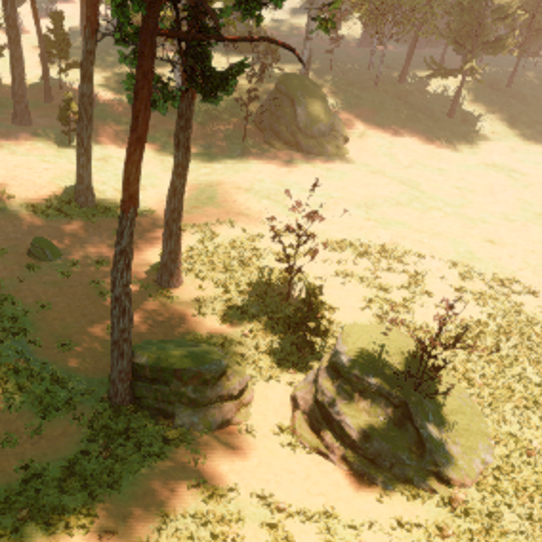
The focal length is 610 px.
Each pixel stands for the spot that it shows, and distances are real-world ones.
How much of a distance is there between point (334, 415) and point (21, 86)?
126ft

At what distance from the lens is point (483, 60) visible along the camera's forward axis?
79.5 meters

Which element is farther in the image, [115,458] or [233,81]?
[233,81]

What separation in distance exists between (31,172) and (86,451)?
24813 millimetres

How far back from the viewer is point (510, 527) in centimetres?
2107

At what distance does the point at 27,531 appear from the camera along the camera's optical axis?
54.7 ft

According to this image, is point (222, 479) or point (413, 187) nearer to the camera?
point (222, 479)

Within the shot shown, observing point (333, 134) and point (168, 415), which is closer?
point (168, 415)

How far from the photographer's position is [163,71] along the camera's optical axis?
6500 cm

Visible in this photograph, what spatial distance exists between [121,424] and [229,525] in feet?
19.8

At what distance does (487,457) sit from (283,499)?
8.44 m

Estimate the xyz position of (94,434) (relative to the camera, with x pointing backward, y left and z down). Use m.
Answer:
(-21.10, 6.49, 5.98)

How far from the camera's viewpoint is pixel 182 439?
21.7 metres

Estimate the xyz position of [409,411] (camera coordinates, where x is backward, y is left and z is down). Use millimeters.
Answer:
(-22648, -5007, 5285)

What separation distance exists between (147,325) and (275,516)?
40.0 ft

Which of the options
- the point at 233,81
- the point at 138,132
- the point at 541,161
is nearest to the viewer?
the point at 138,132

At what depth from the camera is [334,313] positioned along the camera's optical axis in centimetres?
3149

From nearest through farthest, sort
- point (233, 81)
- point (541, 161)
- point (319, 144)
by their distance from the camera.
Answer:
point (233, 81) < point (319, 144) < point (541, 161)

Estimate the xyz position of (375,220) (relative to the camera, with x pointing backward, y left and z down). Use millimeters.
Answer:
(-42992, -6573, -2853)

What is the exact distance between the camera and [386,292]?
34.2 m

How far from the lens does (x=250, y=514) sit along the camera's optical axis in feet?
62.9

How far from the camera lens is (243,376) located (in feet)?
79.4

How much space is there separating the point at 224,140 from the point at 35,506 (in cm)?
4115
